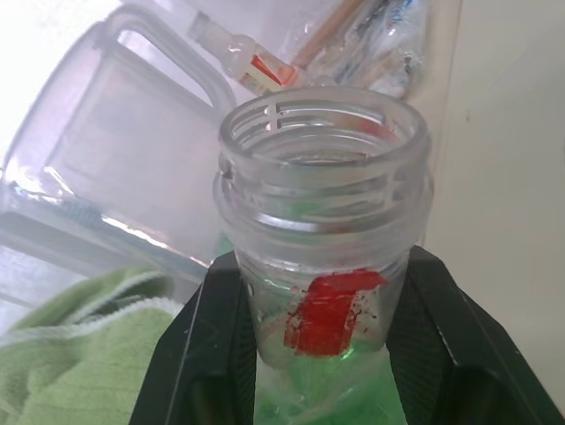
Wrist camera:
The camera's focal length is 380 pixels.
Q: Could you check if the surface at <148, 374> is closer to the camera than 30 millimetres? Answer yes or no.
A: No.
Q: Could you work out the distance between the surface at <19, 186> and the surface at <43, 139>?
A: 4.5 centimetres.
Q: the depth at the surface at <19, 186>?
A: 28.6 centimetres.
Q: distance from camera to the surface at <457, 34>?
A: 33.8 centimetres.
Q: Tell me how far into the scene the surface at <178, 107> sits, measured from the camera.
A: 32.0 centimetres.
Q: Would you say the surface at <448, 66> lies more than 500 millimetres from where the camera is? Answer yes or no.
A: No.
